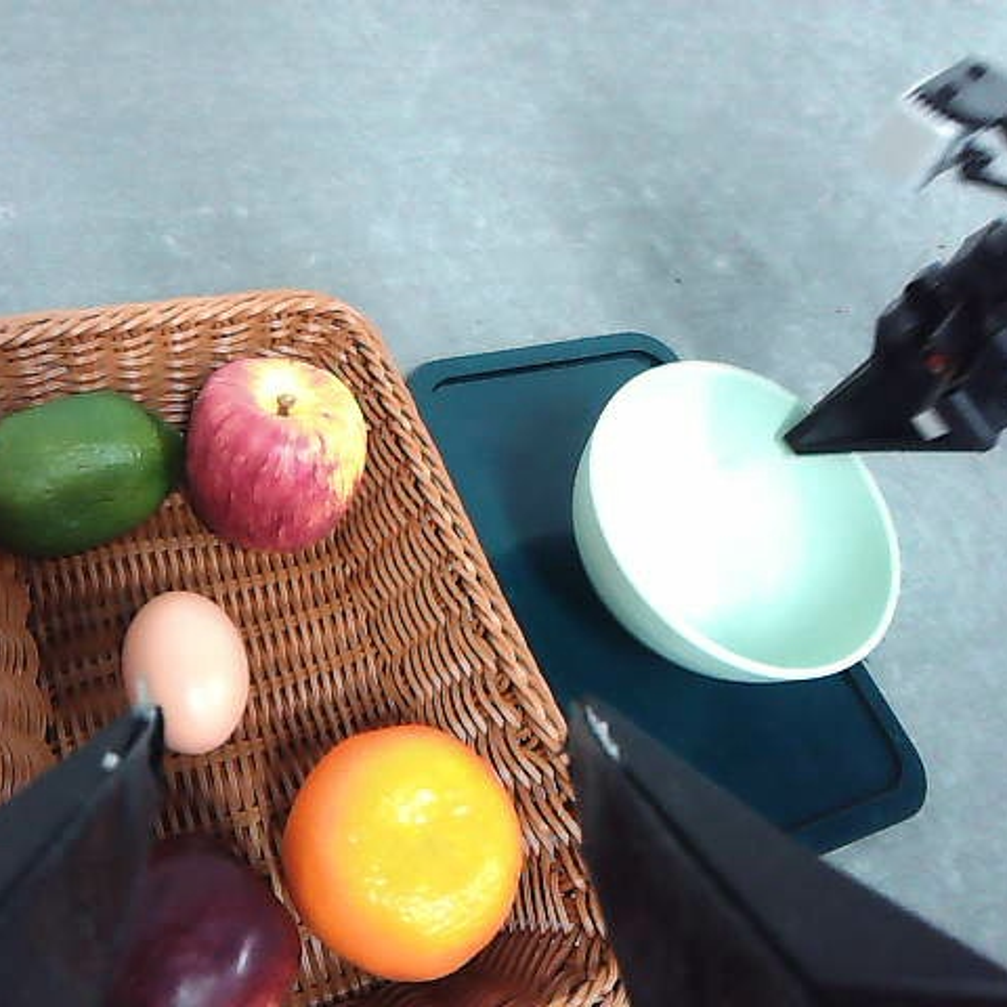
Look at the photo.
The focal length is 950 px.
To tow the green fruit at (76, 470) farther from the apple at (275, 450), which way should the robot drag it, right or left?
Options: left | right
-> left
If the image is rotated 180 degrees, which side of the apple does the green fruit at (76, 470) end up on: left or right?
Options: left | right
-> right
